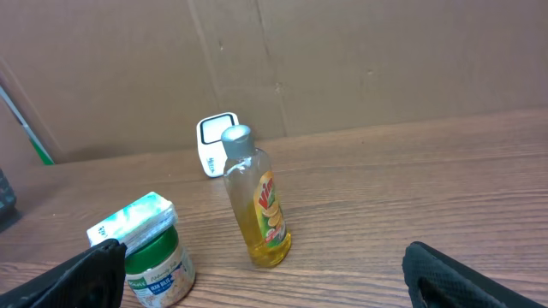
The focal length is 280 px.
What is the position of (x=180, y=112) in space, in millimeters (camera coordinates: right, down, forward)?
(-232, -103, 705)

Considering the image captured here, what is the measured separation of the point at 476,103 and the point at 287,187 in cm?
40.7

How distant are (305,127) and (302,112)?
3.6 cm

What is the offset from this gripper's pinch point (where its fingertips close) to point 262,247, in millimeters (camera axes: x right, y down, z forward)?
(-10, 72, 219)

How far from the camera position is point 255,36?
1.871 feet

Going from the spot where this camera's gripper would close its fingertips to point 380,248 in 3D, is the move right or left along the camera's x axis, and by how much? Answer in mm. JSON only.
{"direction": "right", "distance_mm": 123}

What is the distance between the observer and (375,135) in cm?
56.0

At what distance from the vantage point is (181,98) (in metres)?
0.685

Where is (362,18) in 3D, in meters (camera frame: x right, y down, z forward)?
(0.168, -0.248, 0.508)

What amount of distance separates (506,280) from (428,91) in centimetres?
38.9

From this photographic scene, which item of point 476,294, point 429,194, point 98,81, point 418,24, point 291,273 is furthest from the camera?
point 98,81

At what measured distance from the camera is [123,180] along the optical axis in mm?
649

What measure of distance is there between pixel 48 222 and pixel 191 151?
0.321 meters

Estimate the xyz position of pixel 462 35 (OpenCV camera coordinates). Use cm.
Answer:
(33.7, -20.7, 48.4)

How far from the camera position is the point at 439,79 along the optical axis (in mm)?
527

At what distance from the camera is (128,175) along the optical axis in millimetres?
665

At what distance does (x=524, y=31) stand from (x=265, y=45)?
1.481 ft

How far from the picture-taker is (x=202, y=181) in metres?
0.550

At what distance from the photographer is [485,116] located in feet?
1.714

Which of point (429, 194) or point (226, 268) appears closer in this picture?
point (226, 268)

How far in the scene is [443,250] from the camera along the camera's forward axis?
291 mm

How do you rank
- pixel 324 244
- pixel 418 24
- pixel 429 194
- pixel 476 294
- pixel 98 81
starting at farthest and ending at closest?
pixel 98 81, pixel 418 24, pixel 429 194, pixel 324 244, pixel 476 294

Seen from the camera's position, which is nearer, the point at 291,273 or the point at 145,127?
the point at 291,273

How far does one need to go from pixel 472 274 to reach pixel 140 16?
71.7 centimetres

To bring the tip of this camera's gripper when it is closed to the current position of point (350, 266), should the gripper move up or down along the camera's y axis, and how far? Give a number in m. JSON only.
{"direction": "down", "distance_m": 0.089}

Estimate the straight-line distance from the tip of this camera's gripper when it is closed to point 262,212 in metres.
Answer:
0.204

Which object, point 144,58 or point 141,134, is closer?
point 144,58
